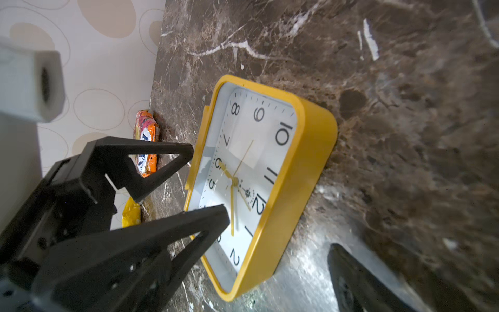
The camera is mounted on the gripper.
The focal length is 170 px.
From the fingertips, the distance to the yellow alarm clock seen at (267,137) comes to 0.07 meters.
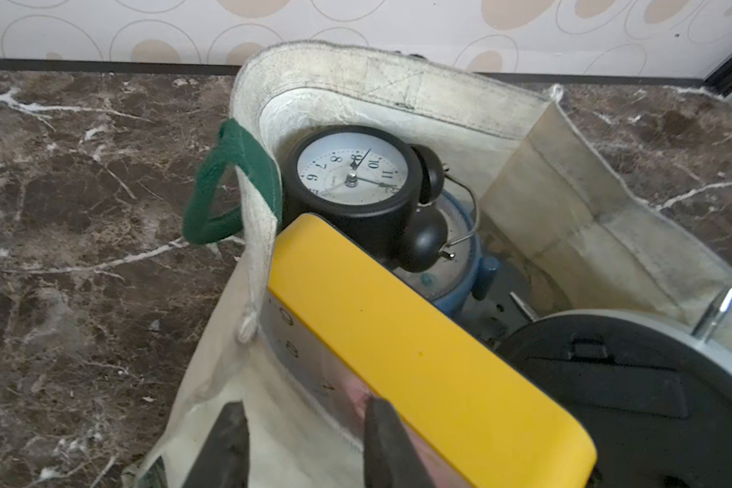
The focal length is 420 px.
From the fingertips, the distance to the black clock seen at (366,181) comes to 0.16 meters.
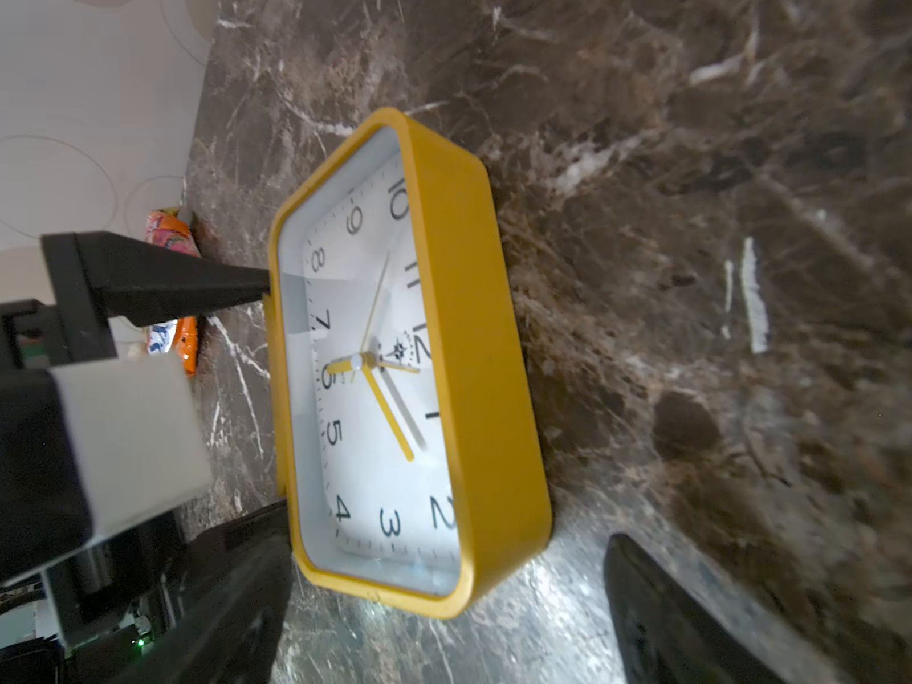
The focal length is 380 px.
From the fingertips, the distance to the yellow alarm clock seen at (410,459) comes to 0.04 meters.
